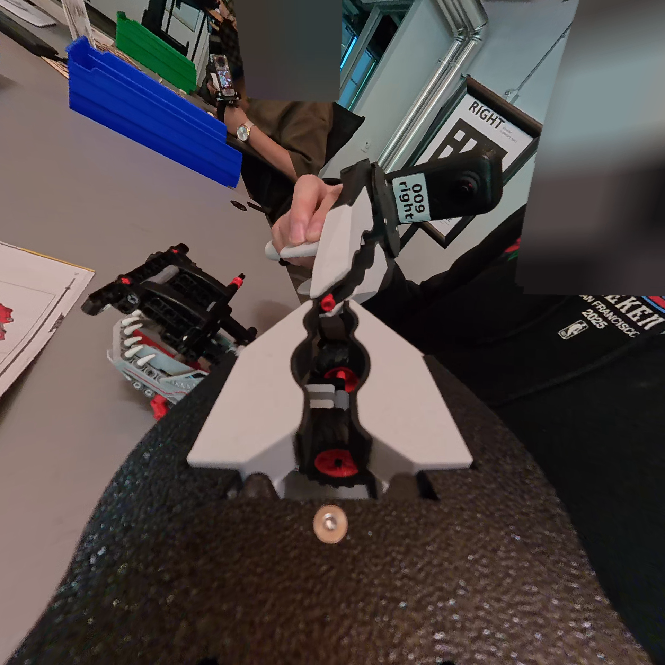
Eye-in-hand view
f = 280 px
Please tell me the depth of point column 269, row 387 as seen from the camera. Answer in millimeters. 84 mm.
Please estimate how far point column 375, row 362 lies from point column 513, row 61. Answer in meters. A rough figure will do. 4.05 m.
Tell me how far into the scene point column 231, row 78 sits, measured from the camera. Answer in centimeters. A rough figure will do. 93 cm.
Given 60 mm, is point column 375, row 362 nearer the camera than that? No.
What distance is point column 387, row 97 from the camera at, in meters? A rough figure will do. 3.41 m.
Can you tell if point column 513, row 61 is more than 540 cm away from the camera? No.
